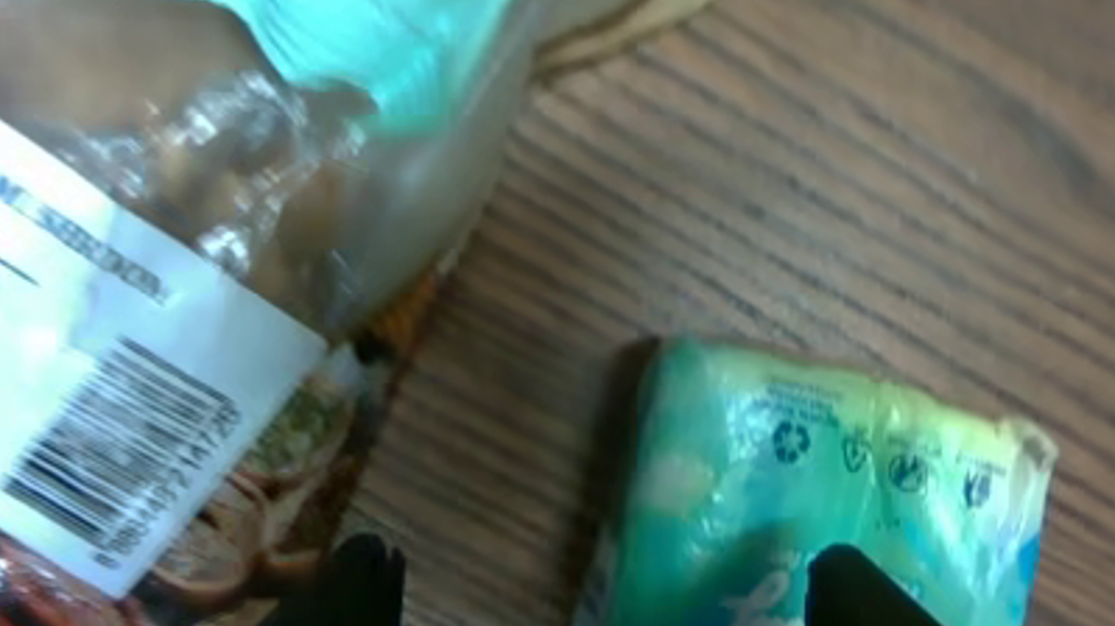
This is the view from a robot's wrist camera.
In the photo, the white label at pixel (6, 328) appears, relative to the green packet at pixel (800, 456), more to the left.
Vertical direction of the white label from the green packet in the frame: up
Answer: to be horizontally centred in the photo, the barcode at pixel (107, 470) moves right.
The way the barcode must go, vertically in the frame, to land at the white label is up.
